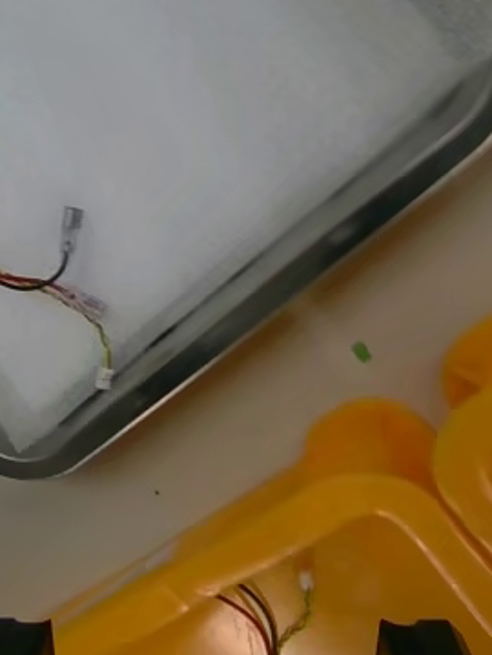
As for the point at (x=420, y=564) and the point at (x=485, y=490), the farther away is the point at (x=420, y=564).
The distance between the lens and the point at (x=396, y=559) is 300 mm.
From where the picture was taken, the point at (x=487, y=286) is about 256 mm away.
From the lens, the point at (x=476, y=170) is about 243 mm away.
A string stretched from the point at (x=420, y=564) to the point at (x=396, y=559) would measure 10 mm.
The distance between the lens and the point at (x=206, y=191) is 253 mm.
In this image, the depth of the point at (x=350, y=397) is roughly 282 mm.
